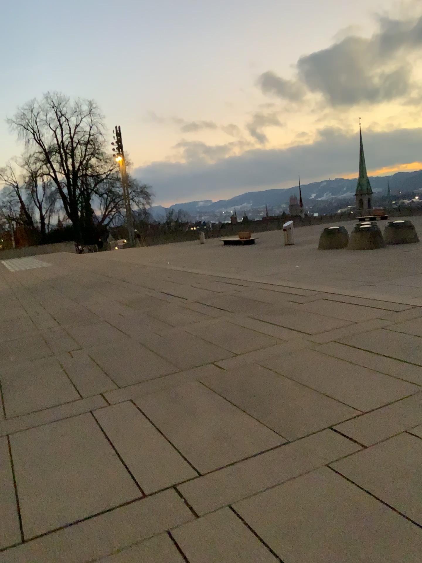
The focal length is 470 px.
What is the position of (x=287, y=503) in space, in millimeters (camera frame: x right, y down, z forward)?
(458, 1342, 2750)

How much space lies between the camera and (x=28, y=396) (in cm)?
495

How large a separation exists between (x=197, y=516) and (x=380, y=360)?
279 centimetres

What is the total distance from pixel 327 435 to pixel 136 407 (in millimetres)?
1832

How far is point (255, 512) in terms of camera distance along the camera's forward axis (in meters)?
2.70

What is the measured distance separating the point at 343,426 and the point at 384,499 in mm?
911

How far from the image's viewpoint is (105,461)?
348 centimetres

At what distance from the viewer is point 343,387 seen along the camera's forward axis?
4.32 metres

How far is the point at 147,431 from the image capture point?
3.90 m

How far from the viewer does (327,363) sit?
4.97 metres

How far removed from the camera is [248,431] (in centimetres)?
371

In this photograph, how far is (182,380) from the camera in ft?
16.3

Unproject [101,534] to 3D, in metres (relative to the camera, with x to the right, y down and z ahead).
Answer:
(-0.62, 1.48, 2.68)

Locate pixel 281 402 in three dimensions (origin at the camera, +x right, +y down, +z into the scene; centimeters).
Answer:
(64, 113, 417)

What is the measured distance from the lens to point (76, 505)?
9.74 feet
